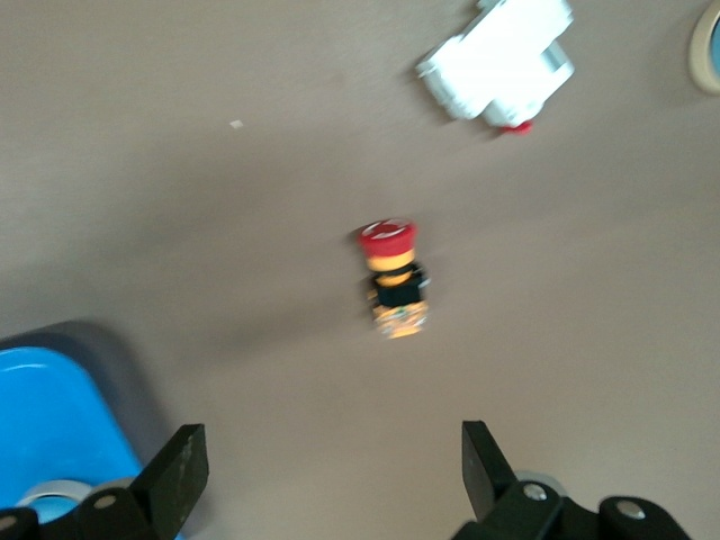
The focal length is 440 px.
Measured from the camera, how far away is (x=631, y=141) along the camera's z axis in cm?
30.9

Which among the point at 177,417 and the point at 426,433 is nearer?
the point at 177,417

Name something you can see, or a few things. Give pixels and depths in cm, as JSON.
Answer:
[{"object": "red-capped button", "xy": [393, 278], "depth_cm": 29.3}]

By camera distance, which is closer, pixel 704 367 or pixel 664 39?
pixel 664 39

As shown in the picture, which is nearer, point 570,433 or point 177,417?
point 177,417

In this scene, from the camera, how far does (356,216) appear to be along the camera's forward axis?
303 millimetres

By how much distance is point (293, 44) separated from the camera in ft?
0.864

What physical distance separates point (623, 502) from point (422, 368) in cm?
25.6

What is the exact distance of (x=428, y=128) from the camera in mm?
290

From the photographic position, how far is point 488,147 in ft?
0.980

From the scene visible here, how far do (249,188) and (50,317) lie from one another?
168mm

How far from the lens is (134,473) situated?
0.315 meters

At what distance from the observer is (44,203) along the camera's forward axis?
27.6cm

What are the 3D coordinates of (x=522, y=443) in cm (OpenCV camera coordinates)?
(14.5, 15.6, 39.2)

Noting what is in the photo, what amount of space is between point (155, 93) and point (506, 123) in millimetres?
216

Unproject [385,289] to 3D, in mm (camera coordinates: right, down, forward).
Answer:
(15, 12, 296)

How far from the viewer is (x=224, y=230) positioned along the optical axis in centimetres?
29.6

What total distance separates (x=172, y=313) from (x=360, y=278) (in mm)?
137
